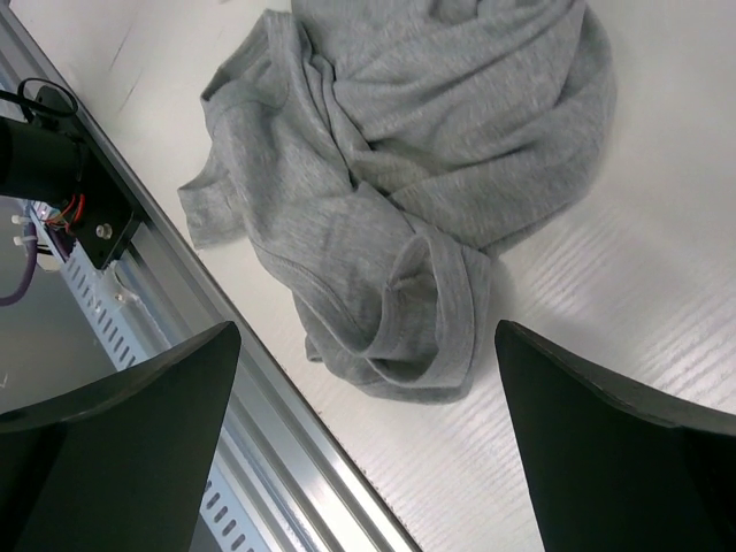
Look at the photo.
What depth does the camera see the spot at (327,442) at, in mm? 279 mm
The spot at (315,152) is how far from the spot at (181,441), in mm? 169 mm
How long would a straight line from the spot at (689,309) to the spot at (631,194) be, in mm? 57 mm
